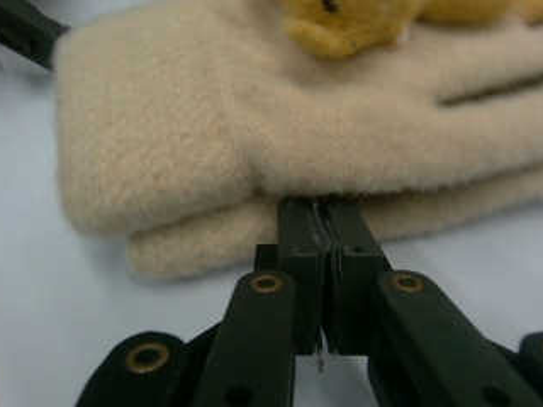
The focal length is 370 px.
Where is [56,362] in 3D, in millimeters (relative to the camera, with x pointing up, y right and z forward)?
(-49, -66, 114)

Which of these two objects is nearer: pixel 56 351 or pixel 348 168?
pixel 348 168

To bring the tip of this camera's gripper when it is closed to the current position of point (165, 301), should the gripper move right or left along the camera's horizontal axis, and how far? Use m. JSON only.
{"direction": "left", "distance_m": 0.041}

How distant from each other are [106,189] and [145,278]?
38 mm

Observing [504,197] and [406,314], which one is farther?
[504,197]

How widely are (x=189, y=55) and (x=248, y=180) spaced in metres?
0.038

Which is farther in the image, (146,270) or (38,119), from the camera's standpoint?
(38,119)

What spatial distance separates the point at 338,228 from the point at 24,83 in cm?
17.6

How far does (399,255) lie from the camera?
4.03 inches

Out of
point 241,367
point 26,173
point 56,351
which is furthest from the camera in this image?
point 26,173

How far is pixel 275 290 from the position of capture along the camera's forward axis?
68 mm

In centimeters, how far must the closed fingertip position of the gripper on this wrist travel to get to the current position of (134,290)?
6.1

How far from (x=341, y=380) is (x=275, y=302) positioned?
0.037 m

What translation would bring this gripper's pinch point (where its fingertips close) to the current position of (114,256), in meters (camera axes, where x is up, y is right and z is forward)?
(-0.012, -0.067, 0.018)

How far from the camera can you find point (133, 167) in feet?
0.285

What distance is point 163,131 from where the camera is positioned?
0.293ft

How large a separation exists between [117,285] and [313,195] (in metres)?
0.075

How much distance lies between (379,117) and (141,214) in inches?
2.45

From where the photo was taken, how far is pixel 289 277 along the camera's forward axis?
7.0 cm

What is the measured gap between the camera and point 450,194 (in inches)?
4.06

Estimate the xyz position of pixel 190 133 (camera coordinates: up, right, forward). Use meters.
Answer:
(0.017, -0.019, 0.089)

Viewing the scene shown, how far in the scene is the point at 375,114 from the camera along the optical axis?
89 mm

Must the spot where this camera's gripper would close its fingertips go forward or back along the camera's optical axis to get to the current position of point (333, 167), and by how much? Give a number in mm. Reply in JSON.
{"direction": "back", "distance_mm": 23}

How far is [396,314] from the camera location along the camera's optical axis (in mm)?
61

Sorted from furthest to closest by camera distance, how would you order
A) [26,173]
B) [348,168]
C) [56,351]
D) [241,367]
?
1. [26,173]
2. [56,351]
3. [348,168]
4. [241,367]

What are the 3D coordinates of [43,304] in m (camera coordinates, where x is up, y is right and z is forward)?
(-0.034, -0.076, 0.124)

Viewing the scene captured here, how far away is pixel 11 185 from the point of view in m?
0.149
